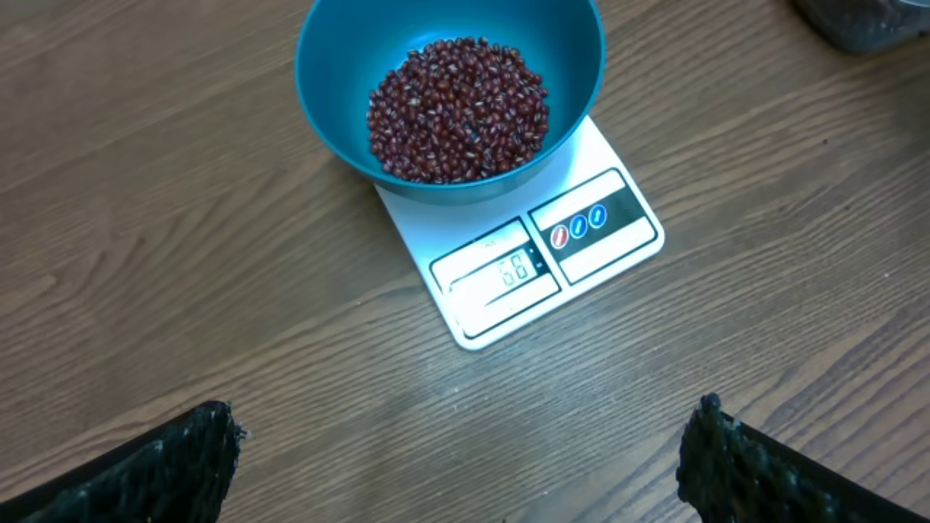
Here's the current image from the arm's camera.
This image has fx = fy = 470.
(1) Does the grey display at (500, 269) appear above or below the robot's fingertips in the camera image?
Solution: Above.
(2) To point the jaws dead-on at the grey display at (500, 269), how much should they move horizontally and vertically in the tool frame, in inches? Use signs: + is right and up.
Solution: +0.9, -2.5
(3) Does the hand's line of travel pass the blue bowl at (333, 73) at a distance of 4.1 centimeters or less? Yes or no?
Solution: No.
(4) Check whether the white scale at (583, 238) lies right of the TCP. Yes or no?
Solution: Yes.
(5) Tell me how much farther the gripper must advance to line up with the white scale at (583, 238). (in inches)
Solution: 8.2
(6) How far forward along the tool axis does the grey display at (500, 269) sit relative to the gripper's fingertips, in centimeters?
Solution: 19.8
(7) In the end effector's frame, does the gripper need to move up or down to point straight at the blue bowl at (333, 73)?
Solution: up
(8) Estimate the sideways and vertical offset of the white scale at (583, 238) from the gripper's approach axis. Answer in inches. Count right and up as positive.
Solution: +3.0, -1.9
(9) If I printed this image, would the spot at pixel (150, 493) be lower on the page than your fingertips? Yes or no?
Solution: Yes.
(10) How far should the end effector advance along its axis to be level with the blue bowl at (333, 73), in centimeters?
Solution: 23.4
